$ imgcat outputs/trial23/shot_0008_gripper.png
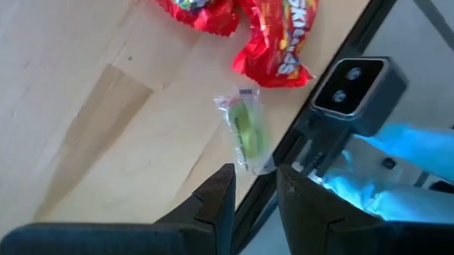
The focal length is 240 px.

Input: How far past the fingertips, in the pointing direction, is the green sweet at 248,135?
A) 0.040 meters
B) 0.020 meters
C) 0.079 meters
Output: C
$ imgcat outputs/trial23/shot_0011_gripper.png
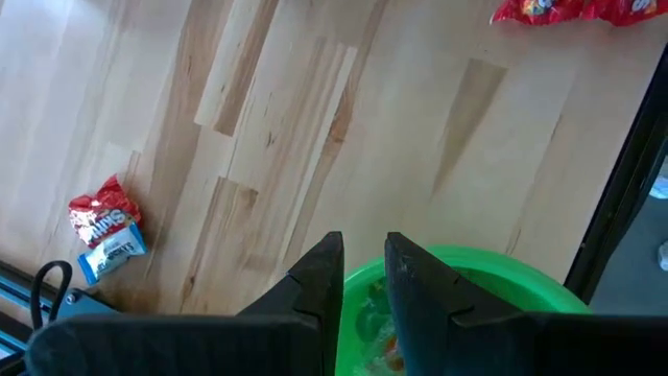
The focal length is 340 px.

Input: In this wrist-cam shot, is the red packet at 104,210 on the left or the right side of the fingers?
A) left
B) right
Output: A
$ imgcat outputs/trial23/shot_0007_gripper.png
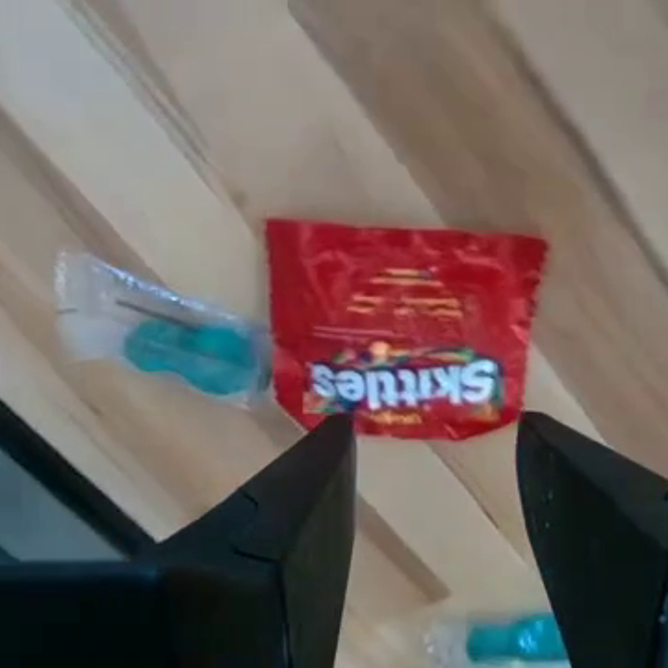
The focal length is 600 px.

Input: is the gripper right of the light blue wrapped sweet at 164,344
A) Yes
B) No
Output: A
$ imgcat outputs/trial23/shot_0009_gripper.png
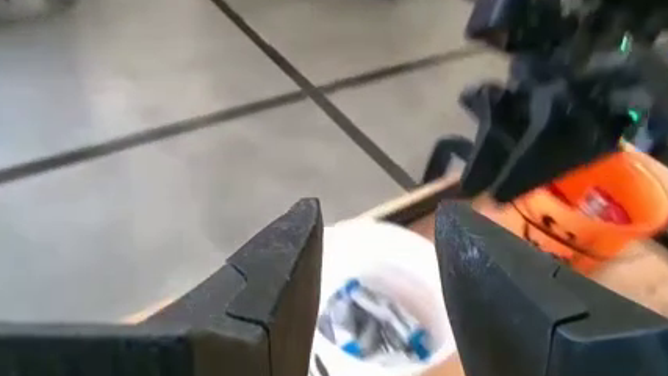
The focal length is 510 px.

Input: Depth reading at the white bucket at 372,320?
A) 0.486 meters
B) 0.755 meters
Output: A
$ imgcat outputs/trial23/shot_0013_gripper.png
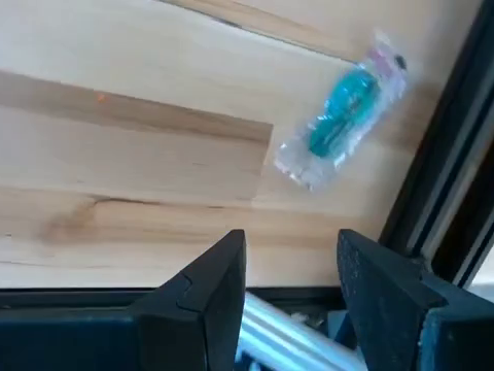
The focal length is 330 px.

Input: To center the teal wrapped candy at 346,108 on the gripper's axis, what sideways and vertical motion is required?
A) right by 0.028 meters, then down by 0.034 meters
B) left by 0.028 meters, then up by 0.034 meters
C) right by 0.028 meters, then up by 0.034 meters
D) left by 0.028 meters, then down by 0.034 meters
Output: C
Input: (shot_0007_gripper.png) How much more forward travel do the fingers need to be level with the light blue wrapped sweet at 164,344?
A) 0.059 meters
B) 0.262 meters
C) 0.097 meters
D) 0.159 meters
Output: C
